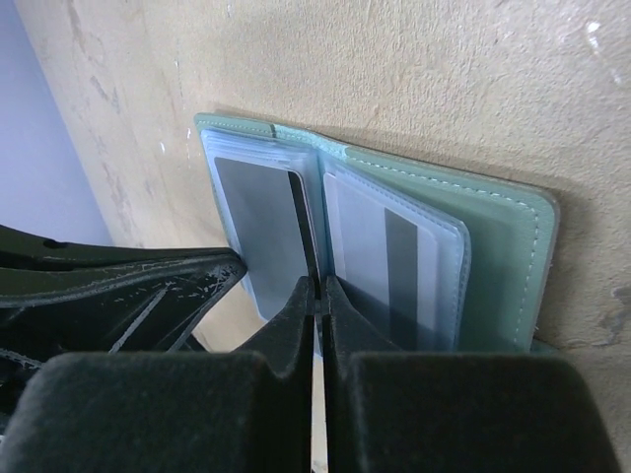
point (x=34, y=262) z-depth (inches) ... 6.2
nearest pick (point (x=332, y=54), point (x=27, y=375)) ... point (x=332, y=54)
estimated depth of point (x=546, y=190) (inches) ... 3.2
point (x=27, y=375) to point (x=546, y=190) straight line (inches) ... 7.2
